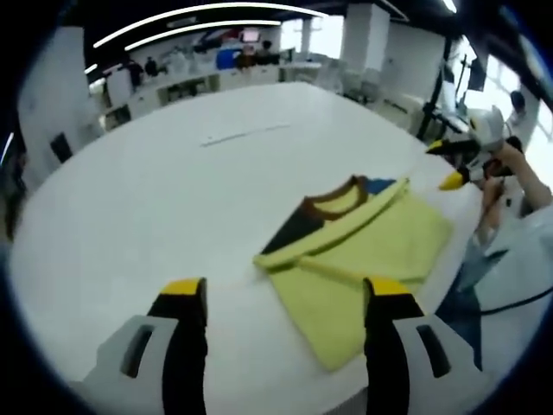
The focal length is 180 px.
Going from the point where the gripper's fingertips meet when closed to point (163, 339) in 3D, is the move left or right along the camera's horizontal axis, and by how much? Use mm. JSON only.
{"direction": "left", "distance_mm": 44}

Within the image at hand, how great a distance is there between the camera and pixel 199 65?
1584 mm

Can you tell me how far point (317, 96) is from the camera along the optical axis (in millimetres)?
784

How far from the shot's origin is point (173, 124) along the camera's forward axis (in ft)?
1.782

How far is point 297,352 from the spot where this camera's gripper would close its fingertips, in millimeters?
120

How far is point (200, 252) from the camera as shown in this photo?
9.26 inches

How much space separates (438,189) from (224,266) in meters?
0.517

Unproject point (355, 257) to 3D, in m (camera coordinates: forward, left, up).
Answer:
(0.234, -0.101, -0.075)

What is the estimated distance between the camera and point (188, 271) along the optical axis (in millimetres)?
215

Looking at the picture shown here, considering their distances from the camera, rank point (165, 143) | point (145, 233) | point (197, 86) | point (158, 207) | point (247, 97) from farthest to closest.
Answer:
point (197, 86) → point (247, 97) → point (165, 143) → point (158, 207) → point (145, 233)

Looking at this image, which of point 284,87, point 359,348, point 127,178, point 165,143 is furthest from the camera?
point 284,87

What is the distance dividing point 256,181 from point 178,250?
0.184 meters

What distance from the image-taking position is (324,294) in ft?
0.653

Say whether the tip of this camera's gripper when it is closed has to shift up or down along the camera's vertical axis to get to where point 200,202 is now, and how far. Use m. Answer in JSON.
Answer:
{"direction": "up", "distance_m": 0.051}

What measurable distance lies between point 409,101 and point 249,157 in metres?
2.415

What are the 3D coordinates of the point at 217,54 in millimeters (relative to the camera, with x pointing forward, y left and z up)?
(1627, 827, 1853)

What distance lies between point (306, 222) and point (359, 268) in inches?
4.16

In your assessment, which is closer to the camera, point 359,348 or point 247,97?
point 359,348

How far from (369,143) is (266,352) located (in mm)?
535

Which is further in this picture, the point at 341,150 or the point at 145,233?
the point at 341,150

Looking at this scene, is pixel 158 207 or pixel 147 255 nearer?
pixel 147 255

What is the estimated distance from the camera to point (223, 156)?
39.5 centimetres

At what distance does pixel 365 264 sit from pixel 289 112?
55.1cm

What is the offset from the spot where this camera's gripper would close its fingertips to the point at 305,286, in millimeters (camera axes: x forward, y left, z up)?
(82, -29, -51)

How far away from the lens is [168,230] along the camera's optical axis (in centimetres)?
25.6

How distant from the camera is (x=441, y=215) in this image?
28.9cm

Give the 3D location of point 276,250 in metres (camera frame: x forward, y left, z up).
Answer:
(0.244, 0.009, -0.064)
